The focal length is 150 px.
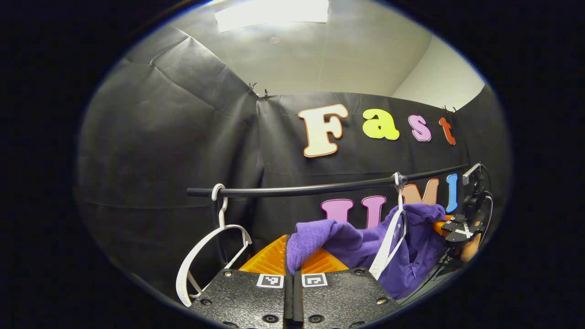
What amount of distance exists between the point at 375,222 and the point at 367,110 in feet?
2.369

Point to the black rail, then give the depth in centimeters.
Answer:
[320,188], 23.8 centimeters

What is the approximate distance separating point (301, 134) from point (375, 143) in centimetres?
40.6

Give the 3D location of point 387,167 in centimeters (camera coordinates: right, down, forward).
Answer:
(47.8, 0.6, 62.3)

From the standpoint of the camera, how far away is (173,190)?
0.265m

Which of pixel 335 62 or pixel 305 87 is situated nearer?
pixel 335 62

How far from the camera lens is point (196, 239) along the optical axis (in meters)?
0.287

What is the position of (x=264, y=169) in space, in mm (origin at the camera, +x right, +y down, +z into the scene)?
(-132, 13, 688)

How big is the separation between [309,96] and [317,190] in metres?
0.867

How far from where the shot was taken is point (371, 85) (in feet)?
5.737

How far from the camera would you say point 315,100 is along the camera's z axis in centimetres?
84.4

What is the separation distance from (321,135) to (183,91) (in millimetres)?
665

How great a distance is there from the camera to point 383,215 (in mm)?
575

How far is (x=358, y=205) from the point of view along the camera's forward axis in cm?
61.5

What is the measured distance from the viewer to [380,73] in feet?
4.732

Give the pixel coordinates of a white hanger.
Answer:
(392,237)

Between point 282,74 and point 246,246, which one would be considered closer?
point 246,246

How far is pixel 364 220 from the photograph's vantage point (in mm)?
593

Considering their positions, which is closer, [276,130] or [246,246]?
[246,246]

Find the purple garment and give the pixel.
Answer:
(360, 241)
